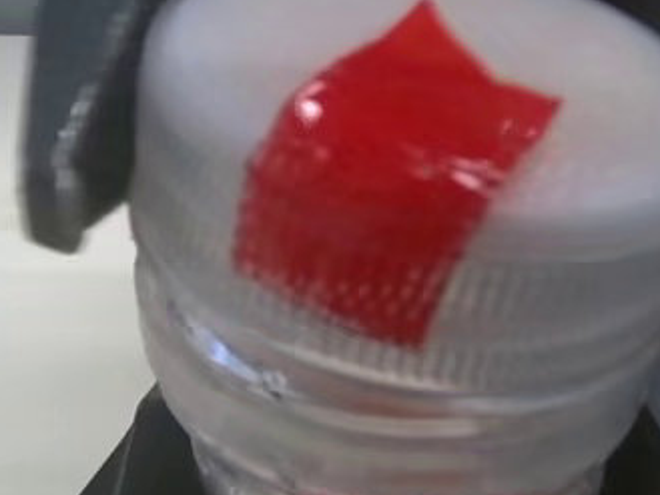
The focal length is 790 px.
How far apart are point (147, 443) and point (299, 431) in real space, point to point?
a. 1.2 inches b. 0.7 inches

b.

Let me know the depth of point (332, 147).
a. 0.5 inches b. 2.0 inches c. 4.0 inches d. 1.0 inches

b.

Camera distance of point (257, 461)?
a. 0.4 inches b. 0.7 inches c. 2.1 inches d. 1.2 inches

c.

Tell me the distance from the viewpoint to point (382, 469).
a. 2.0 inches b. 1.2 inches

a.

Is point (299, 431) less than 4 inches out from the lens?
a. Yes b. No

a.

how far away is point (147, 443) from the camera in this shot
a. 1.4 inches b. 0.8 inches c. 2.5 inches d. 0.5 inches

c.

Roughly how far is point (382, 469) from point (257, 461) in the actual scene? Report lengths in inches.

0.4 inches

